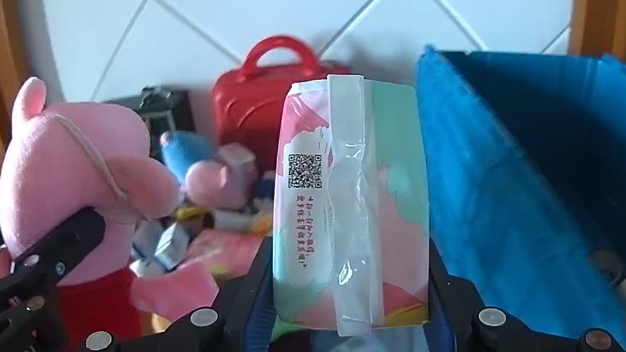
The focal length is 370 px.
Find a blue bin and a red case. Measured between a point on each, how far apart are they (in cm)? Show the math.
Blue bin: pixel (556, 159), depth ≈ 68.2 cm
Red case: pixel (248, 97), depth ≈ 68.2 cm
Difference in the image plane ≈ 63.7 cm
Depth difference = 68.2 − 68.2 = 0.0 cm
Total distance = √(difference in the image plane² + depth difference²) = √(63.7² + 0.0²) = 63.7 cm
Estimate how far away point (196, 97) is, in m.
0.847
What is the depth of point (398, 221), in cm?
9.6
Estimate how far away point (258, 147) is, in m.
0.725
